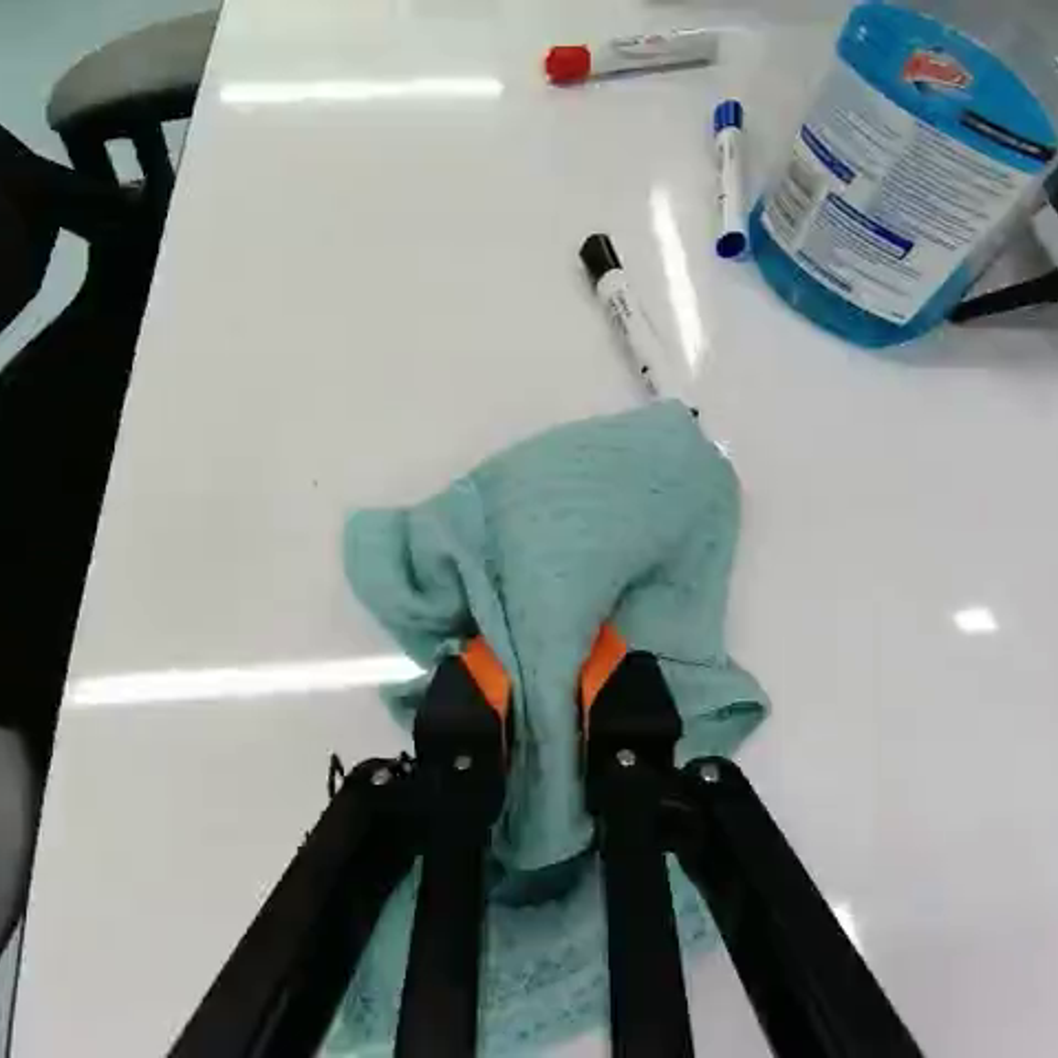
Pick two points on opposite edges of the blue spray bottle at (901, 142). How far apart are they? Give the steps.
Actual size: about 9.6 cm
Opposite edges: (815, 99), (1032, 207)
Apparent size = sqrt((1032 - 815)^2 + (207 - 99)^2) = 242 px
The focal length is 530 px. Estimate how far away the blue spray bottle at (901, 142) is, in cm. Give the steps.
Depth = focal length * actual size / apparent size = 530 * 9.6 / 242 = 21.0 cm
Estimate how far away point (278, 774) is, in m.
0.193
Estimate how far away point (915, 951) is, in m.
0.176
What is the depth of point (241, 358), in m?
0.262
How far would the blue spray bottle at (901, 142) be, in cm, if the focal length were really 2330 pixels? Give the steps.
Depth = focal length * actual size / apparent size = 2330 * 9.6 / 242 = 92.4 cm
